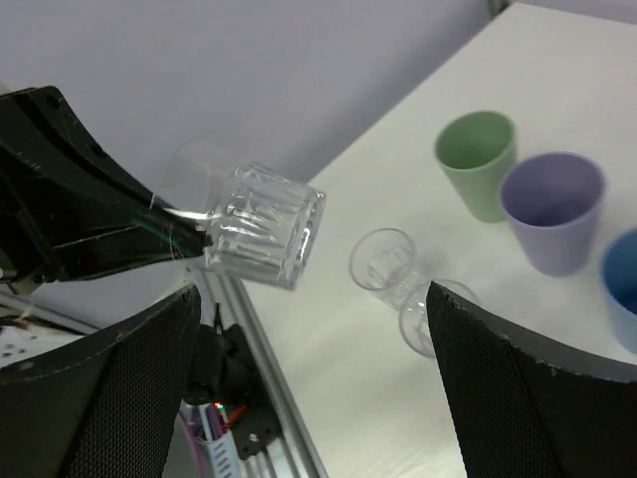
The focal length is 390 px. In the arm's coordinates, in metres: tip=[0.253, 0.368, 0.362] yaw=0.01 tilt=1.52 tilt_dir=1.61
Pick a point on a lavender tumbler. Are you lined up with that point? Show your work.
Lavender tumbler: at (551, 194)
Spot straight below the gripper: (482, 440)
Offset right in the image ~ 0.140 m
Offset up in the image ~ 0.210 m
Image right, in the arm's axes = (cos(yaw), sin(yaw)) = (cos(0.01), sin(0.01)) = (1.000, 0.010)
Image up, in the arm's axes = (-sin(yaw), cos(yaw)) = (-0.010, 1.000)
Move = offset right * image right + offset up * image up = 0.140 * (1.000, 0.010) + 0.210 * (-0.010, 1.000) = (0.138, 0.211) m
Target = tip + move = (0.253, 0.368) + (0.138, 0.211) = (0.391, 0.579) m
Distance to move = sqrt(0.138**2 + 0.211**2) = 0.252 m
Lined up (within 0.02 m)? 0.252 >= 0.02, so no
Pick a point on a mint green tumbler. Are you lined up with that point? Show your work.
Mint green tumbler: at (476, 148)
Spot straight below the gripper: (482, 440)
Offset right in the image ~ 0.087 m
Offset up in the image ~ 0.307 m
Image right, in the arm's axes = (cos(yaw), sin(yaw)) = (cos(0.01), sin(0.01)) = (1.000, 0.010)
Image up, in the arm's axes = (-sin(yaw), cos(yaw)) = (-0.010, 1.000)
Move = offset right * image right + offset up * image up = 0.087 * (1.000, 0.010) + 0.307 * (-0.010, 1.000) = (0.084, 0.308) m
Target = tip + move = (0.253, 0.368) + (0.084, 0.308) = (0.337, 0.676) m
Distance to move = sqrt(0.084**2 + 0.308**2) = 0.319 m
Lined up (within 0.02 m)? 0.319 >= 0.02, so no
